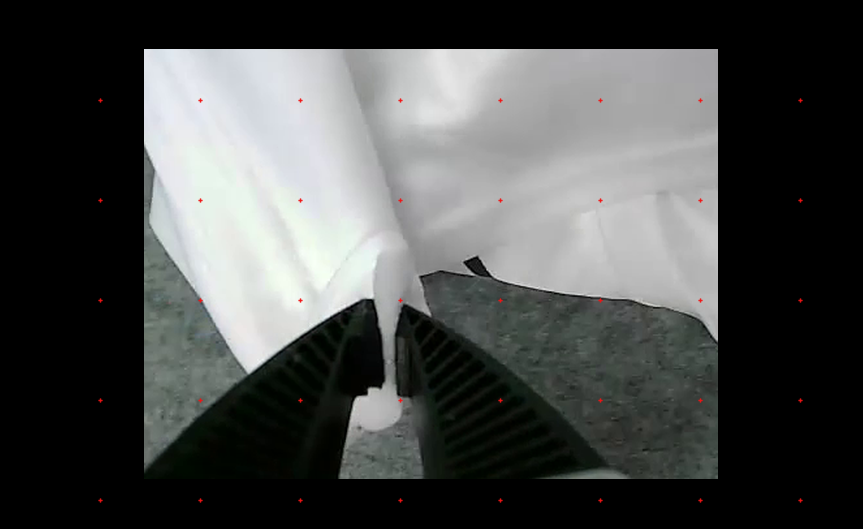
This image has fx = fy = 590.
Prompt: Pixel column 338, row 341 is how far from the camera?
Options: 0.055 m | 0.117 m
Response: 0.117 m

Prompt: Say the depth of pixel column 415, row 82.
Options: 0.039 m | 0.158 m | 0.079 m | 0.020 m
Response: 0.158 m

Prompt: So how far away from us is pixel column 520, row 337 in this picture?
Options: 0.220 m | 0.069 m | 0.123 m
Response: 0.220 m

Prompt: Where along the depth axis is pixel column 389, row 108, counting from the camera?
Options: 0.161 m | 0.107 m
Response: 0.161 m

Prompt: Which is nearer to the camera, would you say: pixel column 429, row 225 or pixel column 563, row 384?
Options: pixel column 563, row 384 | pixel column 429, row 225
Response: pixel column 429, row 225

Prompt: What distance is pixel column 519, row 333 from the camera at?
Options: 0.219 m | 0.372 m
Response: 0.219 m

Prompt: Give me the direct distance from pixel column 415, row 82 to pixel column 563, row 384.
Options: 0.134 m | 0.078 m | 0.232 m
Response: 0.134 m

